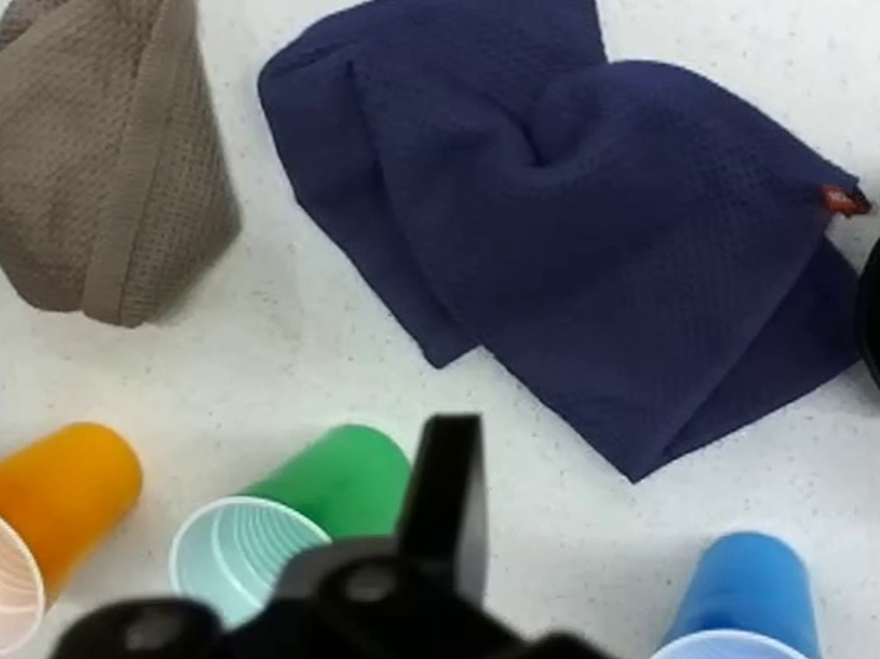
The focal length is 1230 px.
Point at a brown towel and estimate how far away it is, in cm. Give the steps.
Position in the image: (69, 145)
Endpoints: (15, 0), (204, 266)
Span in the image = sqrt((204 - 15)^2 + (266 - 0)^2) = 326 px
Actual span: about 14.9 cm
Depth = focal length * actual span / span in the image = 1230 * 14.9 / 326 = 56.2 cm
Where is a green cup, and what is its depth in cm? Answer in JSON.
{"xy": [323, 498], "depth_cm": 59.3}
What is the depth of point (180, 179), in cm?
59.5
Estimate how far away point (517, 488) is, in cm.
65.2
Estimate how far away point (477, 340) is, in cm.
60.1
